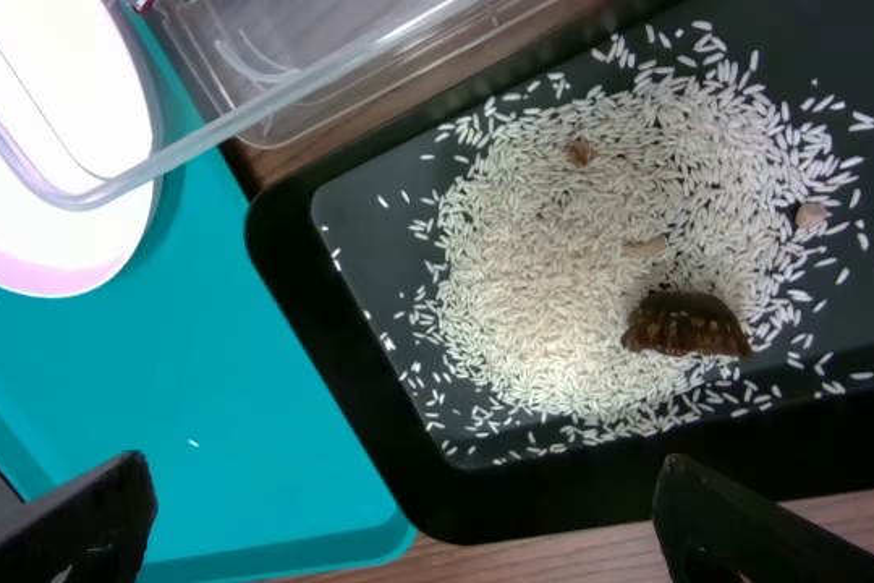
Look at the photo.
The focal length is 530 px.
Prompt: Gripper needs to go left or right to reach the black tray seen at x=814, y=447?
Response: right

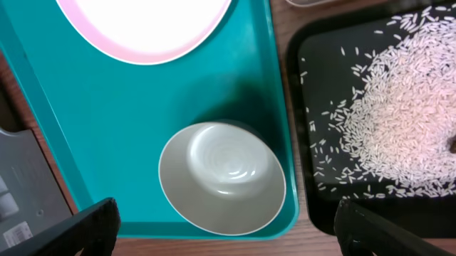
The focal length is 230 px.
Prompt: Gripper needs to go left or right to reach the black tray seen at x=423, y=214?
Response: right

